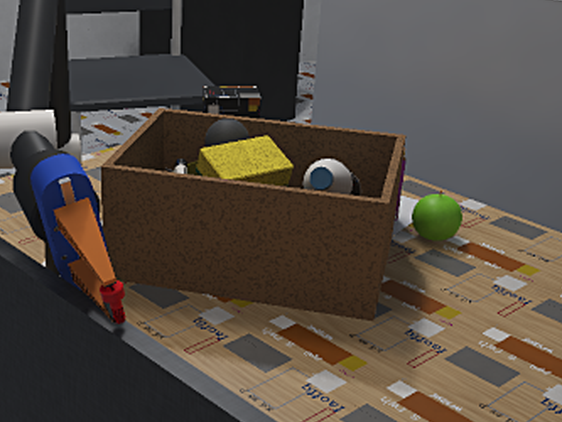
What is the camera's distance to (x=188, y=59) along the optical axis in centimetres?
290.7

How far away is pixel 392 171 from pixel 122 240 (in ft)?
1.236

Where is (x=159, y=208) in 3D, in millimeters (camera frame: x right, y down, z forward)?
(-162, -4, 1260)

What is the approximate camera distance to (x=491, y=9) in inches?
71.91

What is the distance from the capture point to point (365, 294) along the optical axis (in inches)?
49.31

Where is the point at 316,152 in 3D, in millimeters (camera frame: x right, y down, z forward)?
(52, -88, 1455)

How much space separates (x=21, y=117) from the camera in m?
0.901

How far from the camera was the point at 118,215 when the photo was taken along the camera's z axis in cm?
127.6

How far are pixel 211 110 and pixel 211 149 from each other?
0.201 m

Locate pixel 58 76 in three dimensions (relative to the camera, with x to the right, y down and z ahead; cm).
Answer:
(-27.1, -16.5, 114.3)

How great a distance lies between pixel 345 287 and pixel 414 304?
11.7 centimetres

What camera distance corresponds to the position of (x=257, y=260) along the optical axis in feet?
4.145

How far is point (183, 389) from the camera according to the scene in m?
0.696

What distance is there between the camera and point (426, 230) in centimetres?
147.5

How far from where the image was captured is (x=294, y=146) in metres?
1.457

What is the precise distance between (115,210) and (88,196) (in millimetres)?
489

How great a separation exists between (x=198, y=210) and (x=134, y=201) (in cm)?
9.0
